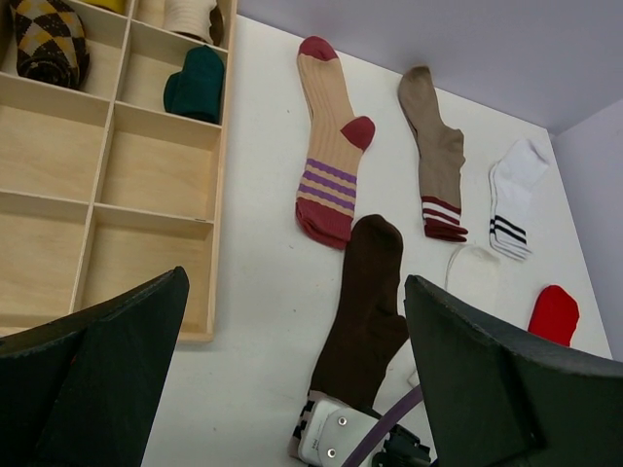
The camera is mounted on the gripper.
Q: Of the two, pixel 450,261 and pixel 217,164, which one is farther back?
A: pixel 450,261
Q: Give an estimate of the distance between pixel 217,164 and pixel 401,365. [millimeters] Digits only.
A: 321
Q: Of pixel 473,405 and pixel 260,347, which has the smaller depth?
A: pixel 473,405
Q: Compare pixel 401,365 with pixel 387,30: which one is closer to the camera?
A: pixel 401,365
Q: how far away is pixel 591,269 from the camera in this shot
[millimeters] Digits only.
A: 728
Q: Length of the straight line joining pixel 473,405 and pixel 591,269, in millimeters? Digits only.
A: 818
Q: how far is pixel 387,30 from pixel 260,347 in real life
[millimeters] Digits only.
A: 492
